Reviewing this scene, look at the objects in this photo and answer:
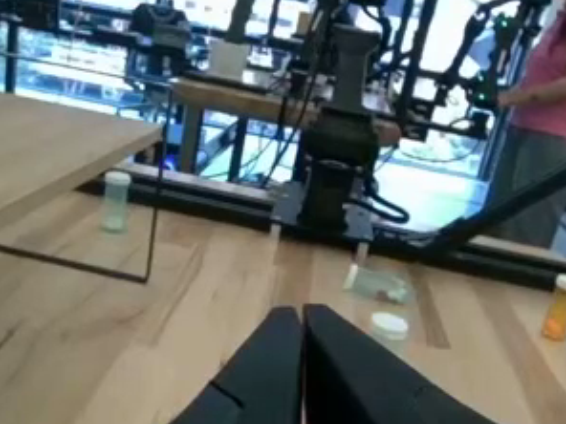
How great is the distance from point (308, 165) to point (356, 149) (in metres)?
0.062

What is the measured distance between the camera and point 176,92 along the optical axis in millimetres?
2088

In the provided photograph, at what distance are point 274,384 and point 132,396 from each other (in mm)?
355

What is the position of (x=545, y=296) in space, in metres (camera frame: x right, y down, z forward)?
(0.308, 0.101, 0.750)

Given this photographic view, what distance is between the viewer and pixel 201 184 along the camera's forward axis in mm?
857

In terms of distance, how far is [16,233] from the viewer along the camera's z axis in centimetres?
60.8

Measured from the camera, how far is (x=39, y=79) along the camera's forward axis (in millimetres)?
4058

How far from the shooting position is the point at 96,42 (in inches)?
157.07

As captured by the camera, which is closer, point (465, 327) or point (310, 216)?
point (465, 327)

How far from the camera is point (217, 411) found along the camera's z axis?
67 mm

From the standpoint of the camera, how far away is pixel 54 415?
1.191 ft

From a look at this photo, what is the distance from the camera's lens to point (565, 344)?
24.63 inches

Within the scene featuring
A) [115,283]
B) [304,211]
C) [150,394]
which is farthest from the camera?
[304,211]

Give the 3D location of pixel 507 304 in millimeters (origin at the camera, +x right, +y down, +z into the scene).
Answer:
(248, 103, 703)

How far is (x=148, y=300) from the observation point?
0.533 m

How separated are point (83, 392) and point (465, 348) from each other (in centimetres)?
34.7

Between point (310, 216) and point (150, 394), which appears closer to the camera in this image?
point (150, 394)

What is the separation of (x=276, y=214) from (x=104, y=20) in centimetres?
363.7

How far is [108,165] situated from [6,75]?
164.19 inches

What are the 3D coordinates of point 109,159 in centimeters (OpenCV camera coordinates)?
(-11.3, -3.4, 39.6)

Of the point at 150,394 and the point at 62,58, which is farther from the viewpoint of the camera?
the point at 62,58

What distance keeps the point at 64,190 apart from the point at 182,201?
45.0cm

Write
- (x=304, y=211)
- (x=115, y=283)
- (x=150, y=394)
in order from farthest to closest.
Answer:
1. (x=304, y=211)
2. (x=115, y=283)
3. (x=150, y=394)
